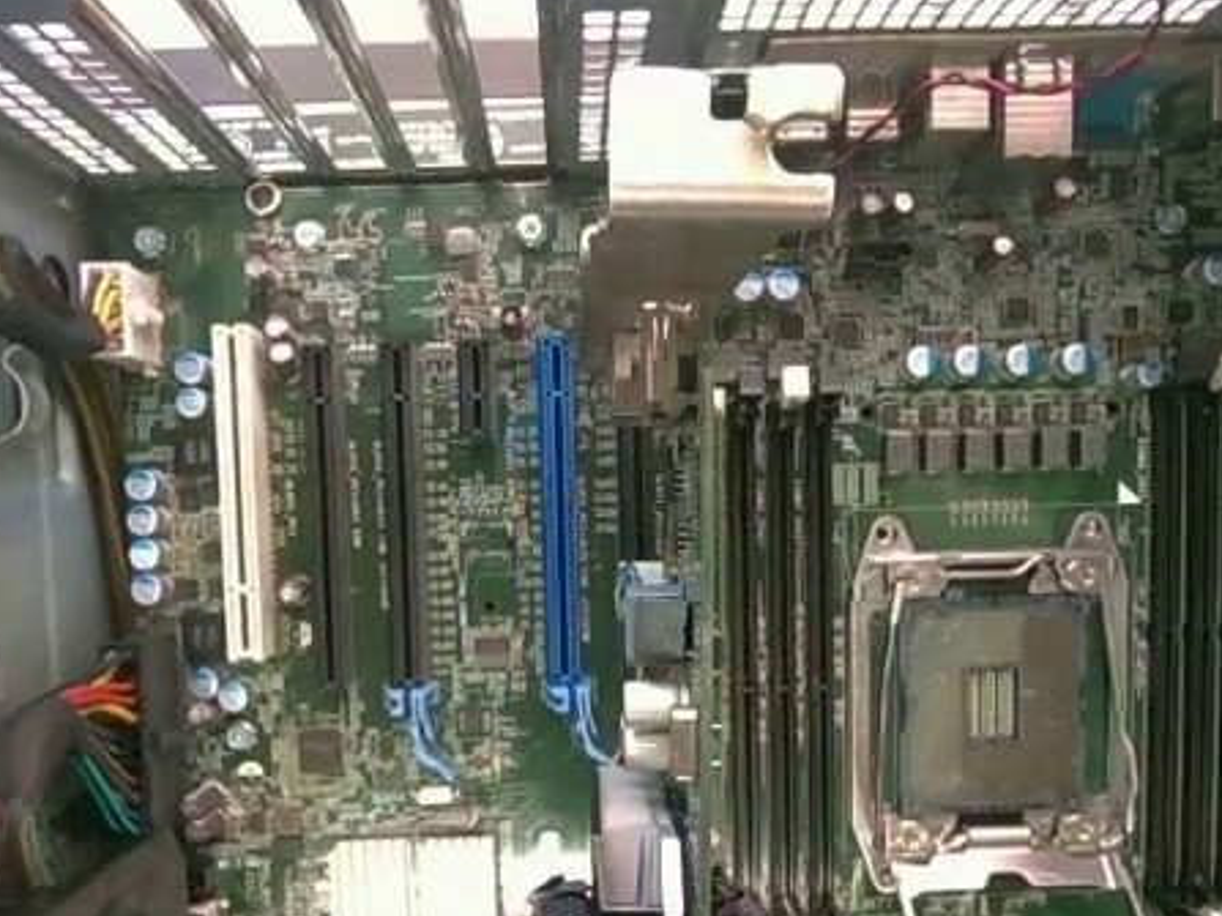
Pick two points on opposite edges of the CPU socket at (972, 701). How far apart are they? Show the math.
True size ≈ 7.5 cm
Endpoints: (847, 703), (1126, 699)
Size in pixels = √((1126 - 847)² + (703 - 699)²) = 279 px
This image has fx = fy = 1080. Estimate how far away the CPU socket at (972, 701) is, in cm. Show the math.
Distance from the camera = focal length · true size / size in pixels = 1080 · 7.5 / 279 = 29.0 cm
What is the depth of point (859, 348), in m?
0.285
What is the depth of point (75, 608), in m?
0.270
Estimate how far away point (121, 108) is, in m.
0.227
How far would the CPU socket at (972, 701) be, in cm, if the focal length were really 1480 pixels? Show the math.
Distance from the camera = focal length · true size / size in pixels = 1480 · 7.5 / 279 = 39.8 cm
